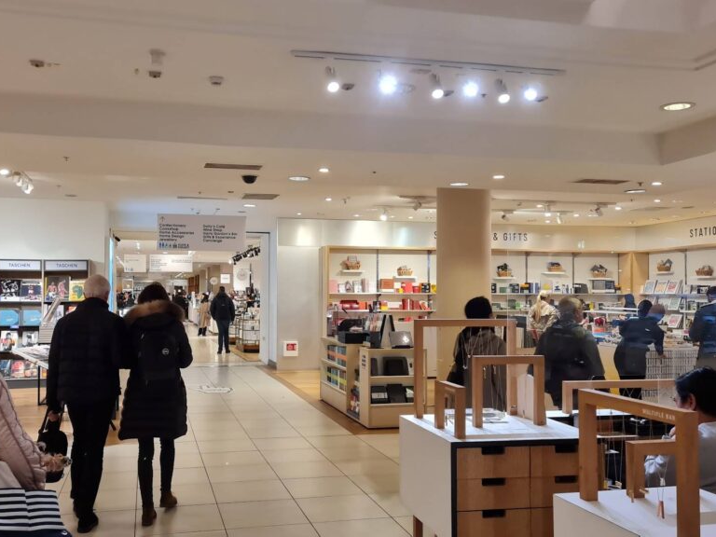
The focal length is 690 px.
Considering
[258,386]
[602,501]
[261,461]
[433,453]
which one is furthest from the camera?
[258,386]

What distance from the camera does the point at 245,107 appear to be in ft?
18.2

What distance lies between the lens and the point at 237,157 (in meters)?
6.02

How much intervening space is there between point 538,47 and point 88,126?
131 inches

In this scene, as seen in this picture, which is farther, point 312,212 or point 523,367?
point 312,212

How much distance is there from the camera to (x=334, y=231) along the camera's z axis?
13.1 metres

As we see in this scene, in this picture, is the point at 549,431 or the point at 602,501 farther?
the point at 549,431

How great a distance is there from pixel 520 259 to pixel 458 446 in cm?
1078

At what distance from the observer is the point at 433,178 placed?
24.1ft

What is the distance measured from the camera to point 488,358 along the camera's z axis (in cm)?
363

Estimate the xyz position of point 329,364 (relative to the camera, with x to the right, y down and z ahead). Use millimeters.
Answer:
(-377, 1268, 9080)

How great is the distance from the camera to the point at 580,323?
583 cm

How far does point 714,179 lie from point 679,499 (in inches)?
254

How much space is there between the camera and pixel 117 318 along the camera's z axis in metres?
4.47

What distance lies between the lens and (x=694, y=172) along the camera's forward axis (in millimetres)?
7171

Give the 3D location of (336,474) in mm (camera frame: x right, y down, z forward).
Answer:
(-181, 1681, 5652)

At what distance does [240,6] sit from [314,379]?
28.1 ft

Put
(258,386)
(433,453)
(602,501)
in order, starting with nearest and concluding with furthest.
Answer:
(602,501), (433,453), (258,386)

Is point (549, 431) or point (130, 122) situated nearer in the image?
point (549, 431)

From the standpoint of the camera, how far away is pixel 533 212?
39.3ft

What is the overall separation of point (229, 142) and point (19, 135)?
5.26ft

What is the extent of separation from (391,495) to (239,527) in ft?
4.08

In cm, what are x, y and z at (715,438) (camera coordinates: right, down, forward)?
(139, 66, 278)
